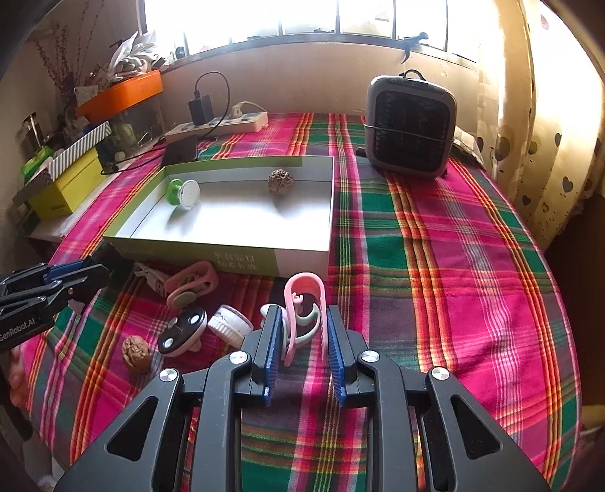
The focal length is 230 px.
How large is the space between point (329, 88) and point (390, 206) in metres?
0.433

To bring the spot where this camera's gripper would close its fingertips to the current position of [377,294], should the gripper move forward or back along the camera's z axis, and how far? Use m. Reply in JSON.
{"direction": "forward", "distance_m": 0.041}

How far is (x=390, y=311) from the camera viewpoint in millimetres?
161

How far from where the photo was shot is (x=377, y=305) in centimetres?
16.5

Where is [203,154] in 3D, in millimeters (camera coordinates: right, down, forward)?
(-177, -180, 370)

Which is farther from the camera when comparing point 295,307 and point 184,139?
point 184,139

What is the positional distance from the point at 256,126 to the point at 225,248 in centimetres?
36.1

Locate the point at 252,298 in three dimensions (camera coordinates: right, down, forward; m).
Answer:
(-0.038, 0.035, 0.176)

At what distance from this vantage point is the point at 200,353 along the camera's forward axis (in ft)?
0.480

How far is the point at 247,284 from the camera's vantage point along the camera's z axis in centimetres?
18.5

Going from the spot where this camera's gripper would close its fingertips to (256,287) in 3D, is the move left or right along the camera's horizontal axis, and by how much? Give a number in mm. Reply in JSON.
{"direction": "left", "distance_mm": 36}

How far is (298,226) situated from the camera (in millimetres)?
224

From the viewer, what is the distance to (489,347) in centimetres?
12.6

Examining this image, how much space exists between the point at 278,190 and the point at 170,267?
13.7 centimetres

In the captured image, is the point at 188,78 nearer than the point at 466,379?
No

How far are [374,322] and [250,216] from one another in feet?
0.529

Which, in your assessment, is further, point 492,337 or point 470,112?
point 470,112

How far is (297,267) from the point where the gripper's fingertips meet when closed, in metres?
0.051

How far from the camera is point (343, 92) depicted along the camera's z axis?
0.477 meters

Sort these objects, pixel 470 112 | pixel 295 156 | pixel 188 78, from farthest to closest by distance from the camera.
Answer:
pixel 188 78 → pixel 470 112 → pixel 295 156

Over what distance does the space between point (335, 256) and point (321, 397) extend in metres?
0.116

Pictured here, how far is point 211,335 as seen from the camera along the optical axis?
0.512 feet

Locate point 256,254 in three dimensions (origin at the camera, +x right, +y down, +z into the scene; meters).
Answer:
(-0.033, 0.000, 0.168)

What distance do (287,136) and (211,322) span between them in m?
0.372

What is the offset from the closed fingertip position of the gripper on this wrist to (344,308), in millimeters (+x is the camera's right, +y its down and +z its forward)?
(31, 4, 37)

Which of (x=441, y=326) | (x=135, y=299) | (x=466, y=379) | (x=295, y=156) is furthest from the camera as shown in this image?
(x=295, y=156)

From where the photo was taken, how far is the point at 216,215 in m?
0.246
